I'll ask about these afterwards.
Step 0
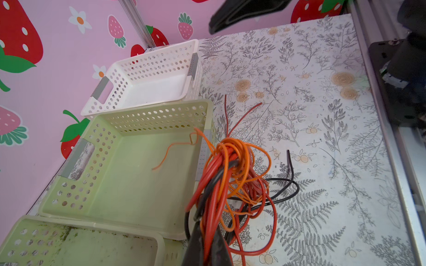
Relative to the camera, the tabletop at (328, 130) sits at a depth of 28.4 cm.
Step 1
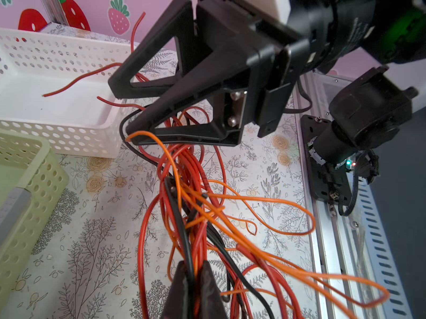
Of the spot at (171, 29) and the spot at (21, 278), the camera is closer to the spot at (171, 29).
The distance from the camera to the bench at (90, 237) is 23.1 cm.
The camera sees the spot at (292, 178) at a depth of 35.5 cm.
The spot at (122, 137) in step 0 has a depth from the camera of 41.0 cm.
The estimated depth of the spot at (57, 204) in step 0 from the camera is 26.8 cm.
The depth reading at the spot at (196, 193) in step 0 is 9.3 cm.
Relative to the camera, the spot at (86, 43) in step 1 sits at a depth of 33.4 cm.
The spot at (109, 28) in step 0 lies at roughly 57.1 cm from the camera.
